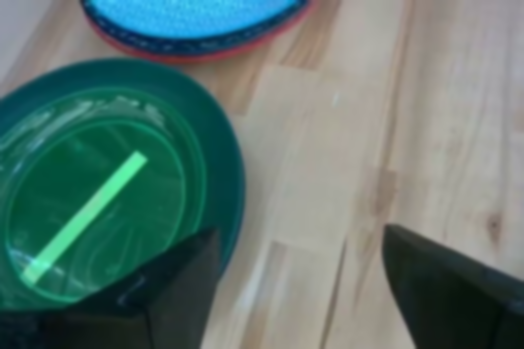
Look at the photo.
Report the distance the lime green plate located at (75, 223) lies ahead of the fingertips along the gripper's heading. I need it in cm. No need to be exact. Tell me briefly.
The lime green plate located at (75, 223): 10 cm.
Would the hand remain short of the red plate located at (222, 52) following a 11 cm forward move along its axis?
Yes.
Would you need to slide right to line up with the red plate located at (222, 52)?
No.
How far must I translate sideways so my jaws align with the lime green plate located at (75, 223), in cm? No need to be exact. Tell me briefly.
For the lime green plate located at (75, 223): 14 cm to the left.
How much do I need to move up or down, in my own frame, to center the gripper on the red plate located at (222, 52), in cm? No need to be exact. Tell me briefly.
Nudge it 6 cm up.
